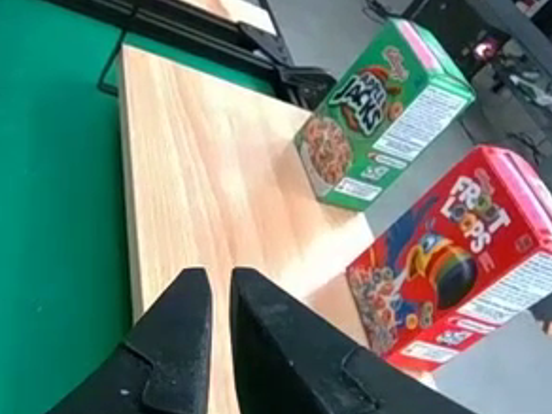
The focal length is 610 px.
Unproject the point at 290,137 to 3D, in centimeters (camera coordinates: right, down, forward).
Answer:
(1.0, -5.7, 50.8)

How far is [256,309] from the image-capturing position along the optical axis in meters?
0.088

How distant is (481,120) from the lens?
343.7 cm

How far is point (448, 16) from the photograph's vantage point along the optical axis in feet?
11.209

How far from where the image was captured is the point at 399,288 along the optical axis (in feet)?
1.250

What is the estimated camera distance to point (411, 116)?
418 millimetres

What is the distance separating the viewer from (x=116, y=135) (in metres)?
0.456

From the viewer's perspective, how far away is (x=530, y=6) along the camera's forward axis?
3625 millimetres

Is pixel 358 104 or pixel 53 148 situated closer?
pixel 53 148

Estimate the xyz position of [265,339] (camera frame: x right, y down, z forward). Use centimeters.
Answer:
(-0.2, 1.7, 8.1)

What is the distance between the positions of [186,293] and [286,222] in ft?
1.106

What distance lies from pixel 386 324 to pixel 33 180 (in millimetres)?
235

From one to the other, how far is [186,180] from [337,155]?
11.7 cm

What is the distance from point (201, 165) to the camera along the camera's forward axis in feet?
1.379

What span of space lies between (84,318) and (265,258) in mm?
119

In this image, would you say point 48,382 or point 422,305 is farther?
point 422,305

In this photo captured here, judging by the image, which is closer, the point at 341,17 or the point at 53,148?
the point at 53,148

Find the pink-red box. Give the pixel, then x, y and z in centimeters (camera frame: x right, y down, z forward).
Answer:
[469, 259], at (10.0, 2.8, 34.8)

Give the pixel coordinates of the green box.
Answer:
[384, 116]
